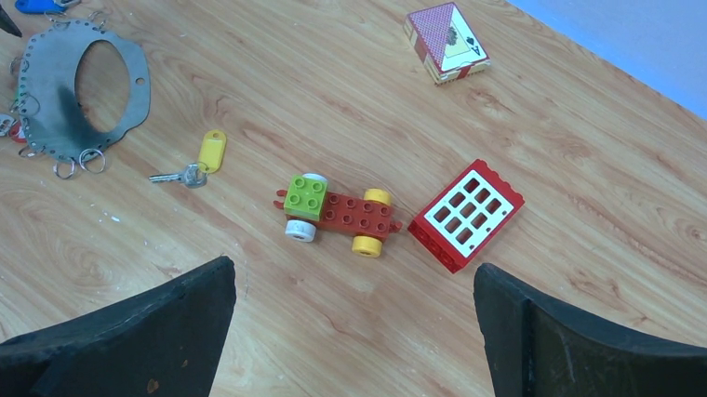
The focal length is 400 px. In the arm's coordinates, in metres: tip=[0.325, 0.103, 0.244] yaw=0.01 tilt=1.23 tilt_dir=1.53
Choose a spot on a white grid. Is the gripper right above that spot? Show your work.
White grid: pixel (465, 248)
Spot straight below the gripper: (332, 326)
Error right in the picture ≈ 0.118 m
Error up in the picture ≈ 0.067 m
Picture right, in the arm's axes = (cos(yaw), sin(yaw)) = (cos(0.01), sin(0.01)) = (1.000, 0.010)
Picture up, in the arm's axes = (-sin(yaw), cos(yaw)) = (-0.010, 1.000)
Move = error right × picture right + error up × picture up = 0.118 × (1.000, 0.010) + 0.067 × (-0.010, 1.000) = (0.117, 0.068) m
Goal = tip + move = (0.325, 0.103) + (0.117, 0.068) = (0.442, 0.171) m
Length of the move = √(0.117² + 0.068²) = 0.135 m
Lined up (within 0.02 m)? 0.135 ≥ 0.02, so no
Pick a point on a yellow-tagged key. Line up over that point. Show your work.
Yellow-tagged key: pixel (213, 144)
Spot straight below the gripper: (332, 326)
Error right in the picture ≈ -0.126 m
Error up in the picture ≈ 0.176 m
Picture right, in the arm's axes = (cos(yaw), sin(yaw)) = (cos(0.01), sin(0.01)) = (1.000, 0.010)
Picture up, in the arm's axes = (-sin(yaw), cos(yaw)) = (-0.010, 1.000)
Move = error right × picture right + error up × picture up = -0.126 × (1.000, 0.010) + 0.176 × (-0.010, 1.000) = (-0.128, 0.175) m
Goal = tip + move = (0.325, 0.103) + (-0.128, 0.175) = (0.197, 0.278) m
Length of the move = √((-0.128)² + 0.175²) = 0.217 m
Lined up before the move (within 0.02 m)? 0.217 ≥ 0.02, so no
